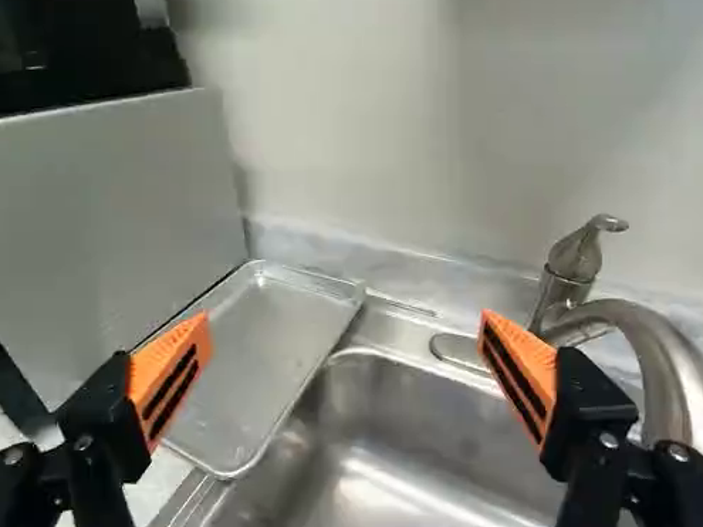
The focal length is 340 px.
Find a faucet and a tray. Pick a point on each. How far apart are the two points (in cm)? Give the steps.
Faucet: at (690, 409), depth ≈ 18.4 cm
Tray: at (280, 317), depth ≈ 52.8 cm
Difference in the image plane ≈ 29.5 cm
Depth difference = 52.8 - 18.4 = 34.4 cm
Straight-line distance = sqrt(difference in the image plane^2 + depth difference^2) = sqrt(29.5^2 + 34.4^2) = 45.3 cm
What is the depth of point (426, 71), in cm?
42.4
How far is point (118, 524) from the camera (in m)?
0.08
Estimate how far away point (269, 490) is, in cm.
37.5
